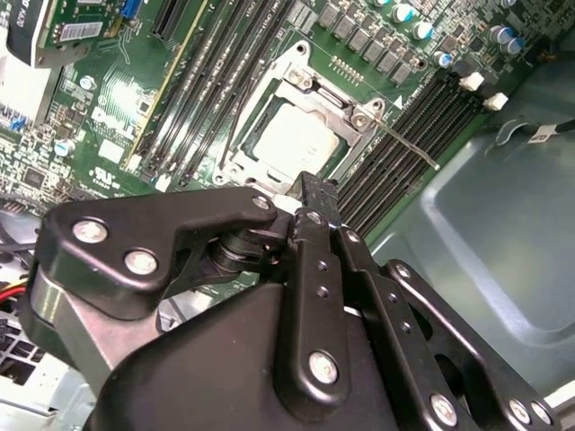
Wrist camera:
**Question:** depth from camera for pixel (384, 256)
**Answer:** 246 mm

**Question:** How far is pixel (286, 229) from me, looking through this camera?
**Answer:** 120 mm

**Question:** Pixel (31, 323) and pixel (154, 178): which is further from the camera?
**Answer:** pixel (154, 178)

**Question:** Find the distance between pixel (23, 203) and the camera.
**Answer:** 241 mm

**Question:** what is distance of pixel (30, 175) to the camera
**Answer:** 230 mm

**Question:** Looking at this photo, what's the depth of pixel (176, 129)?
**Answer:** 215 mm

